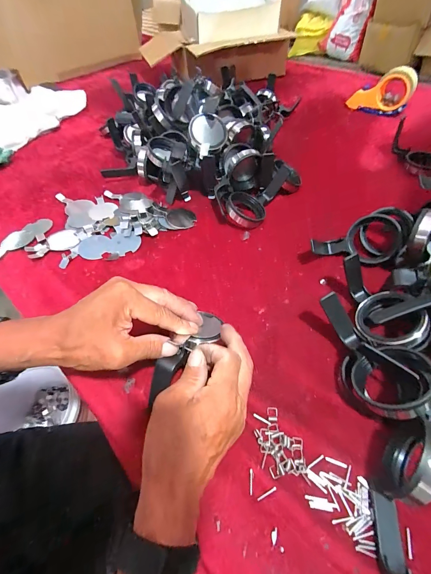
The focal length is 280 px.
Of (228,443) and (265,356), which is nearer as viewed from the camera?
(228,443)

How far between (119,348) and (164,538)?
14.5 centimetres

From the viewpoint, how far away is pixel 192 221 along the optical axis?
1.691ft

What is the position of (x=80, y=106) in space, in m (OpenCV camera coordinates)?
(-0.449, -0.604, 0.920)

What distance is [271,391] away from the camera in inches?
12.39

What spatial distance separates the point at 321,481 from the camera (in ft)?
0.86

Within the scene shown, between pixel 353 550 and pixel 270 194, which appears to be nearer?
pixel 353 550

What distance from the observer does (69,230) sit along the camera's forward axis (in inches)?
20.09

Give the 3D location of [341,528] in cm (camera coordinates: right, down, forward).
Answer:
(11.1, 21.3, 24.2)

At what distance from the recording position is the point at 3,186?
2.152ft

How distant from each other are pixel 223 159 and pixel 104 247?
279 mm

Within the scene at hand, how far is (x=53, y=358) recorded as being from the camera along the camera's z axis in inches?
10.11

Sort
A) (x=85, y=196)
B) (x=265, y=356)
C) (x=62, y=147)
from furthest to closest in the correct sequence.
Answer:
(x=62, y=147) > (x=85, y=196) > (x=265, y=356)

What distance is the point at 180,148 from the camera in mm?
545

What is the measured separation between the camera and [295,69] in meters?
1.04

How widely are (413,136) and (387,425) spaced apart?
819 millimetres

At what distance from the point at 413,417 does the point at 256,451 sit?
0.489 ft

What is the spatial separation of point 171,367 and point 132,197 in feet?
1.36

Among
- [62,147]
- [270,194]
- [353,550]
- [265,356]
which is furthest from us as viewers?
[62,147]

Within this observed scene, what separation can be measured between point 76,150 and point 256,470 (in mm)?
822

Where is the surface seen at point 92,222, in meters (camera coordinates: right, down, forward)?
(-0.232, -0.121, 0.522)

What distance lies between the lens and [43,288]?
0.44 meters

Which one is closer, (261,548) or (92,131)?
(261,548)
